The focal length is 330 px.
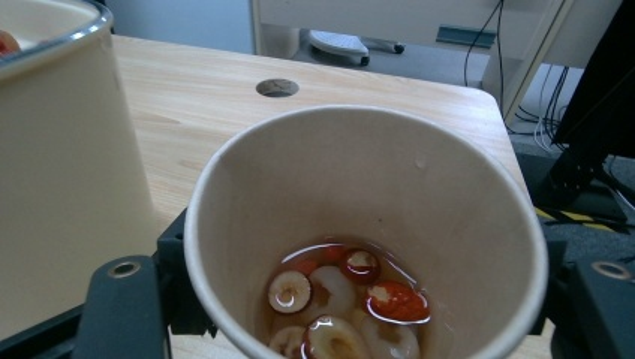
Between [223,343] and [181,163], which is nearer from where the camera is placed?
[223,343]

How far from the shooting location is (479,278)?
82 millimetres

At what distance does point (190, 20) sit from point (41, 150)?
1632mm

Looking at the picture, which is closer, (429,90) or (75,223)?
(75,223)

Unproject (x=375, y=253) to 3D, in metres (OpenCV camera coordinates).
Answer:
(0.023, 0.029, 0.128)

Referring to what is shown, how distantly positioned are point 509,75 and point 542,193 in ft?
1.623

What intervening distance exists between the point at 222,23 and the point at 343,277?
1606mm

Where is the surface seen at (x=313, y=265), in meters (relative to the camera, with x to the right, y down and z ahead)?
(-0.001, 0.032, 0.120)

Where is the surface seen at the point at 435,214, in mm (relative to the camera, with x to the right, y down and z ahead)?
(36, 11, 98)

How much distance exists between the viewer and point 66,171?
12.5 cm

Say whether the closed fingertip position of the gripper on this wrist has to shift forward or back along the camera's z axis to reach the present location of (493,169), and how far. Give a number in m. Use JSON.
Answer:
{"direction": "back", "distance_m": 0.032}

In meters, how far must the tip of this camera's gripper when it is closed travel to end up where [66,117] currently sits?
0.105

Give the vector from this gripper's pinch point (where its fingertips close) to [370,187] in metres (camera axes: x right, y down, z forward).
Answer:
(0.010, -0.004, 0.001)

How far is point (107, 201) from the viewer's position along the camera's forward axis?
14.9 centimetres

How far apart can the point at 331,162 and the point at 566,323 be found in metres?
0.071

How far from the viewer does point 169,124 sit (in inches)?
12.10

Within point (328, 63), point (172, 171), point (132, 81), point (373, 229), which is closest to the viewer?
point (373, 229)

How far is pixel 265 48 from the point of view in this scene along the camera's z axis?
1.568 meters

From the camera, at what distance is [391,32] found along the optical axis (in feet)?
4.323

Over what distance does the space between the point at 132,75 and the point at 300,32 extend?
1756mm

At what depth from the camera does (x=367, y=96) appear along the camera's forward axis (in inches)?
14.63

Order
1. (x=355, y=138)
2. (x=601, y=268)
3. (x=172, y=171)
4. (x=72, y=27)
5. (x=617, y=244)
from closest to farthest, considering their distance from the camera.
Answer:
(x=601, y=268) < (x=355, y=138) < (x=72, y=27) < (x=172, y=171) < (x=617, y=244)

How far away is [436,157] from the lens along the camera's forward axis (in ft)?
0.305

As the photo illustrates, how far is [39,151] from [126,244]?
70 millimetres

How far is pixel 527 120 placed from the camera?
152.8 centimetres

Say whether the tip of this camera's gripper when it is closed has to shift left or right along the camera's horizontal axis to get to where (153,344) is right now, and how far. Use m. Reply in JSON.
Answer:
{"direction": "left", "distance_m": 0.033}

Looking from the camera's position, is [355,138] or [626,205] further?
[626,205]
